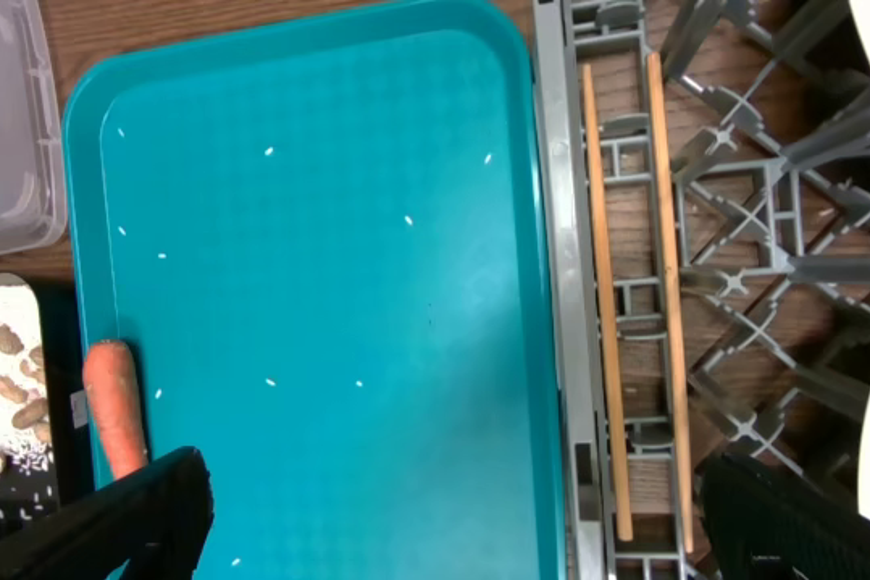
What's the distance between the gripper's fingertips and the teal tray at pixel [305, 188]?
26 centimetres
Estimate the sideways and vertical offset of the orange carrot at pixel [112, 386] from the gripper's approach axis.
22 centimetres left, 12 centimetres down
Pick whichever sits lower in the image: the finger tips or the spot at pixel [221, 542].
the spot at pixel [221, 542]
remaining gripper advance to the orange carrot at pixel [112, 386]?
20 centimetres
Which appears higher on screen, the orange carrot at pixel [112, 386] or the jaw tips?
the orange carrot at pixel [112, 386]
